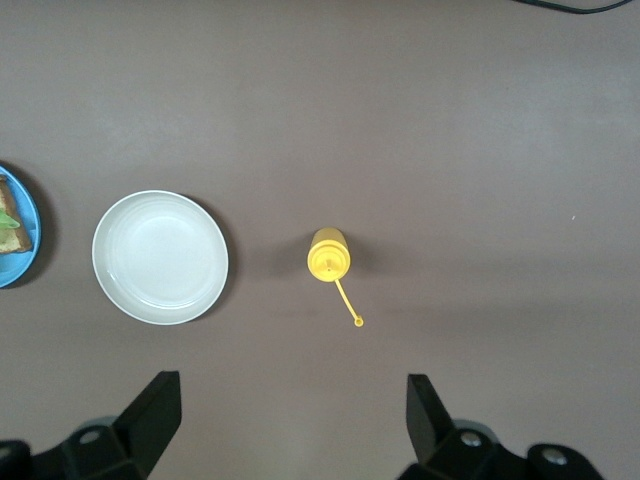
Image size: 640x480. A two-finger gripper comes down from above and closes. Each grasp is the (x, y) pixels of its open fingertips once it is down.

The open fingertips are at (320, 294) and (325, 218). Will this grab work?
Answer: Yes

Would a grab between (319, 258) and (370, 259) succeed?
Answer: No

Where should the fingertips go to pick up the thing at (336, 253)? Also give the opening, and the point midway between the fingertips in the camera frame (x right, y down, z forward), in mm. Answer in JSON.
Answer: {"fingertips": [[304, 272], [354, 270]], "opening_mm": 58, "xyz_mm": [8, 35, 452]}

